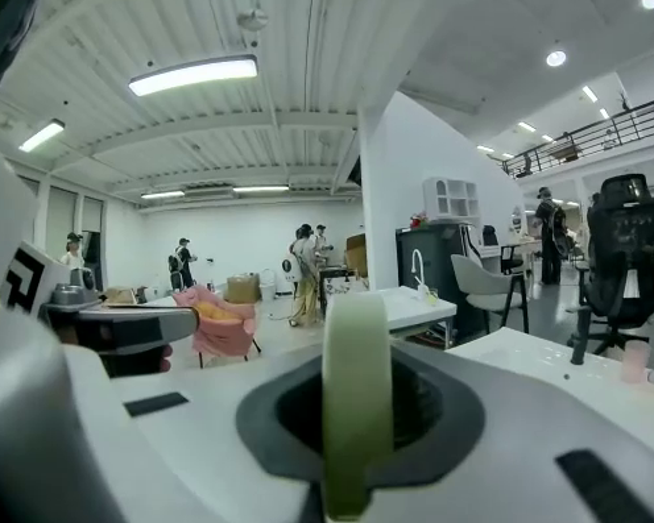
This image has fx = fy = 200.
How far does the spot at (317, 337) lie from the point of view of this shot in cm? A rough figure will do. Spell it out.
Two hundred seventy centimetres

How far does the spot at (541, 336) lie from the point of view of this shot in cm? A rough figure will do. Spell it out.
One hundred four centimetres

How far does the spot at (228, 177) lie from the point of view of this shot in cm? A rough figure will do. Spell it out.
Three hundred seventy-eight centimetres

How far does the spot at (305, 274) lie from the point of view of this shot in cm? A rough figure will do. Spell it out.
Three hundred four centimetres

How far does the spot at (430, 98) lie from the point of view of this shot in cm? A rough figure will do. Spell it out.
Four hundred fifty-five centimetres

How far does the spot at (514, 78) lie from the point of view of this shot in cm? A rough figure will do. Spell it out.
Two hundred sixty-one centimetres

